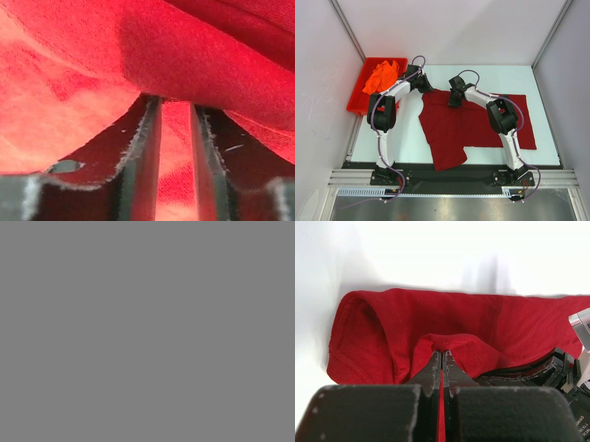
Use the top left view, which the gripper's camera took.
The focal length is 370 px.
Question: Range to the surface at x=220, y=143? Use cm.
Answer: Around 8.9 cm.

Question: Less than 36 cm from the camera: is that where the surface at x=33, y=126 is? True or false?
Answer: true

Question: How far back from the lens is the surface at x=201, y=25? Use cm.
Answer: The camera is 13.4 cm from the surface at x=201, y=25.

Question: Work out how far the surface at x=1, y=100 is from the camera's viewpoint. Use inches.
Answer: The camera is 8.3 in from the surface at x=1, y=100.

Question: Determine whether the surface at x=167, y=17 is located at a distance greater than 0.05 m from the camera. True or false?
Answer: true

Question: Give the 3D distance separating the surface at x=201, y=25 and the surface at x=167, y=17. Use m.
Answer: About 0.013 m apart.

